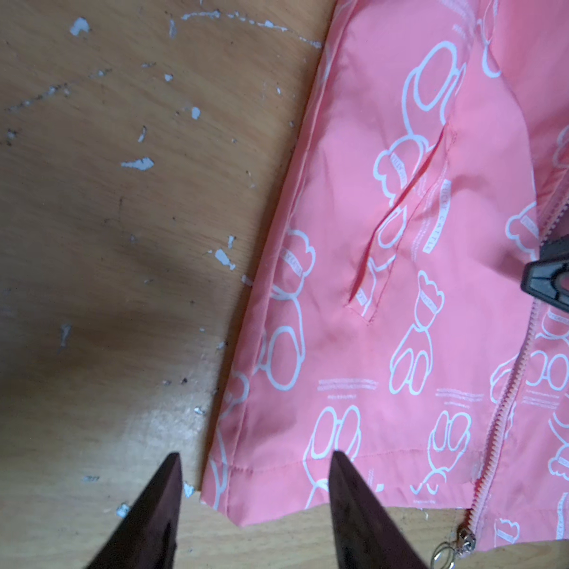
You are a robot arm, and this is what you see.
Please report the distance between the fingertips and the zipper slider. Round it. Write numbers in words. twenty-four centimetres
